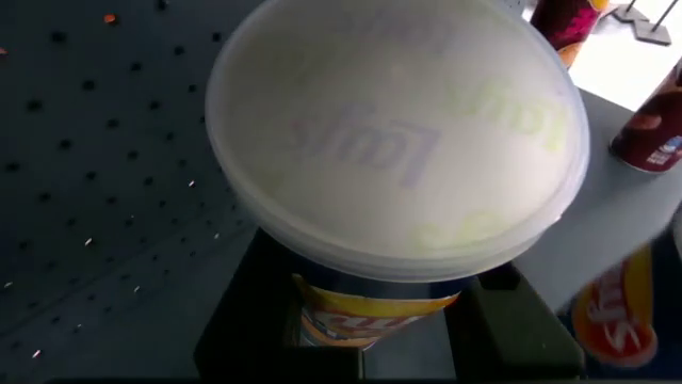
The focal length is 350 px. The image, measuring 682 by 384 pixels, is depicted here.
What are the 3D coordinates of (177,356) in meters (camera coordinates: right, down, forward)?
(-0.125, 0.121, 0.267)

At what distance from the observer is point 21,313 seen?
0.789ft

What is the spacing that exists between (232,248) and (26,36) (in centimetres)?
21.1

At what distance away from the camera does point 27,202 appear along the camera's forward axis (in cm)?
20.9

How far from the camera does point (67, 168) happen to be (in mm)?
214

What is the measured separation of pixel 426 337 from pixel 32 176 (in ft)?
0.947

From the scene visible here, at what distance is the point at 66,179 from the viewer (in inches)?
8.55

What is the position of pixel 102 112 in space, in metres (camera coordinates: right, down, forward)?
(-0.146, -0.054, 0.212)

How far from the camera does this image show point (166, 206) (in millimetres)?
276

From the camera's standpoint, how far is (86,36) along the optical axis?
0.189m

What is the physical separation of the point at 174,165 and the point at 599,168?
452mm

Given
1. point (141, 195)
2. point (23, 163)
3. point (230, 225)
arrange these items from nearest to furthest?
point (23, 163) → point (141, 195) → point (230, 225)

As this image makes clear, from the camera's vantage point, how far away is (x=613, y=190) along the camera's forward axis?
377 mm

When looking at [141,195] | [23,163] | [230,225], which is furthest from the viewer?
[230,225]

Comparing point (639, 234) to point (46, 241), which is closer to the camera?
point (46, 241)

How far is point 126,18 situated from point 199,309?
21.8cm

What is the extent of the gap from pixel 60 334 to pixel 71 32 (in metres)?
0.223

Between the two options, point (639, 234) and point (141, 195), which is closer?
point (141, 195)

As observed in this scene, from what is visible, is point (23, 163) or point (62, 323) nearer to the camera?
point (23, 163)

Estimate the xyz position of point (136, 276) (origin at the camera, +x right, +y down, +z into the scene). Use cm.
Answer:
(-17.0, 6.5, 28.9)

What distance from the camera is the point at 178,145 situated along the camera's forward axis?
258mm

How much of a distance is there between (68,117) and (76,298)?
0.468 feet

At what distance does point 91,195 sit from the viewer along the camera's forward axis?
0.763 feet
